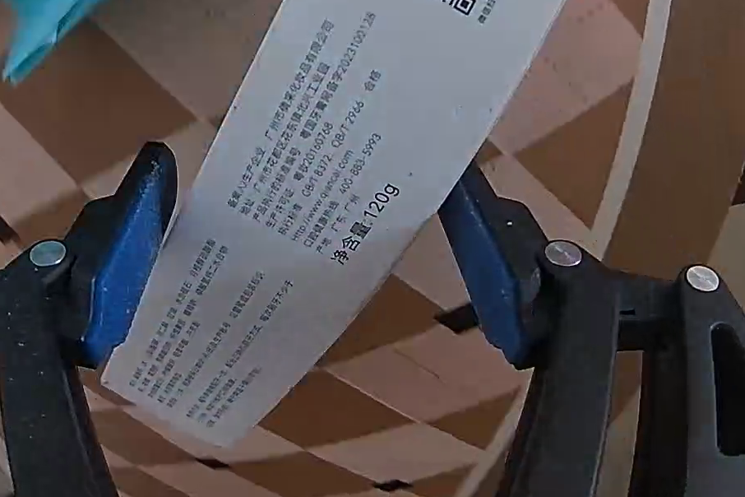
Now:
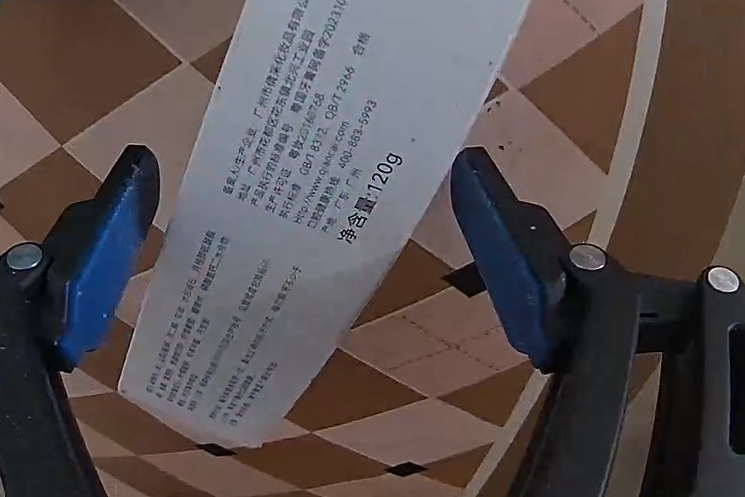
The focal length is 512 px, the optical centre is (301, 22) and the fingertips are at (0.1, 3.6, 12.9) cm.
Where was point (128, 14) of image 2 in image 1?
[146, 71]
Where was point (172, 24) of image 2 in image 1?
[186, 81]
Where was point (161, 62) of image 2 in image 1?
[176, 117]
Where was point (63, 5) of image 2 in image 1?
[82, 56]
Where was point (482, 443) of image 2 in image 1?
[465, 463]
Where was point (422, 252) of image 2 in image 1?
[408, 289]
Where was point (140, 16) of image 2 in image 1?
[157, 74]
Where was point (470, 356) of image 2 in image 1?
[455, 386]
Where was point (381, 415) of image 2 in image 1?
[371, 435]
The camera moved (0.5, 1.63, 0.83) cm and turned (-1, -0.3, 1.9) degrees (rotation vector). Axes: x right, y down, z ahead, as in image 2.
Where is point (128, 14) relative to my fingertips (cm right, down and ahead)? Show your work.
Same point in image 1: (146, 71)
Lens distortion: small
Without the rotation = (146, 71) rotated by (1, 0.3, -1.9) degrees = (151, 67)
Shift in y = 67 - 14 = 53 px
Pixels from centre = 67 - 22 = 45 px
Depth = (focal length * move down - pixels from centre * move ahead) / shift = (512 * 1.63 - 45 * 0.83) / 53 = (834.56 - 37.35) / 53 = 797.21 / 53 = 15.0 cm
Right of the camera ≈ -5.3 cm
Down from the camera ≈ -0.2 cm
Offset = (right, down, depth) - fingertips = (-5.3, -0.2, 15.0) - (0.1, 3.6, 12.9) = (-5.4, -3.8, 2.1) cm
Would closing now pinch that exact spot? no
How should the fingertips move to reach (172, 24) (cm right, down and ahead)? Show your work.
Same point in image 1: (186, 81)
Lens distortion: small
Without the rotation = (186, 81) rotated by (1, 0.3, -1.9) degrees = (191, 76)
Shift in y = 76 - 24 = 52 px
Pixels from centre = 76 - 22 = 54 px
Depth = (focal length * move down - pixels from centre * move ahead) / shift = (512 * 1.63 - 54 * 0.83) / 52 = (834.56 - 44.82) / 52 = 789.74 / 52 = 15.2 cm
Right of the camera = (x - centre x) * depth / focal length = (172 - 301) * 15.2 / 512 = -3.8 cm
Down from the camera = (y - centre y) * depth / focal length = (24 - 22) * 15.2 / 512 = 0.1 cm
Offset = (right, down, depth) - fingertips = (-3.8, 0.1, 15.2) - (0.1, 3.6, 12.9) = (-3.9, -3.5, 2.3) cm
Would closing now pinch that exact spot? no
